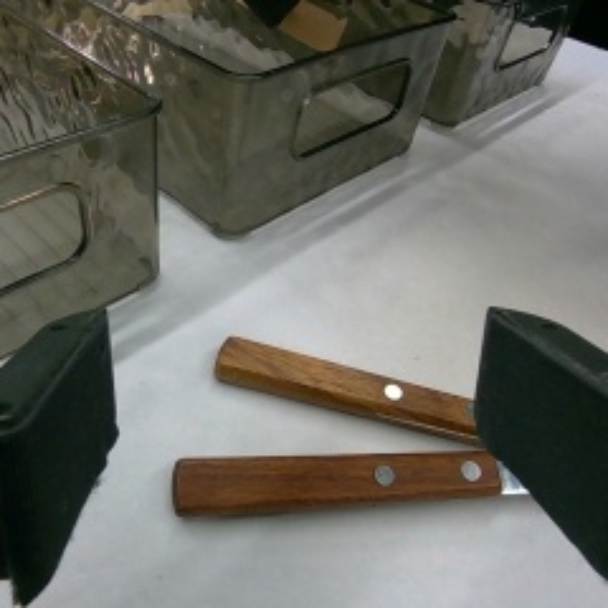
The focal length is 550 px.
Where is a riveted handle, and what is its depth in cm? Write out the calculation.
Location: (262, 485)
Edges: (172, 489), (496, 476)
Size in pixels = sqrt((496 - 172)**2 + (489 - 476)**2) = 324 px
Physical size ~ 9.8 cm
Distance from the camera = focal length * physical size / size in pixels = 550 * 9.8 / 324 = 16.6 cm
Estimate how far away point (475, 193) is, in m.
0.303
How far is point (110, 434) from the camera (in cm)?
9.7
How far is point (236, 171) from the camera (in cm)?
22.7
